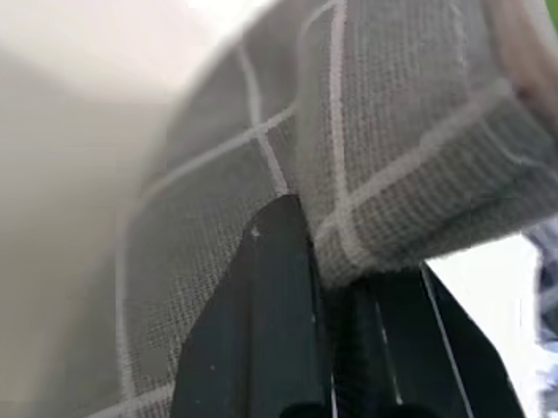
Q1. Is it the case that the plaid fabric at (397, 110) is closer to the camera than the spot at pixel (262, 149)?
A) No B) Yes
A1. B

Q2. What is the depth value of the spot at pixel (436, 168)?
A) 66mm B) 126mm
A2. A

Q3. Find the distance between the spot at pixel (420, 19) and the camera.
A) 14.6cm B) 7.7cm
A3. B

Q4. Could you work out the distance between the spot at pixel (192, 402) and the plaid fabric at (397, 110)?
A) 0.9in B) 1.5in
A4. B

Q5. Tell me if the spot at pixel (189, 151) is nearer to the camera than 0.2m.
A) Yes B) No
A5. A

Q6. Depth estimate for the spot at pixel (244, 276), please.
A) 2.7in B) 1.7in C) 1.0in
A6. A

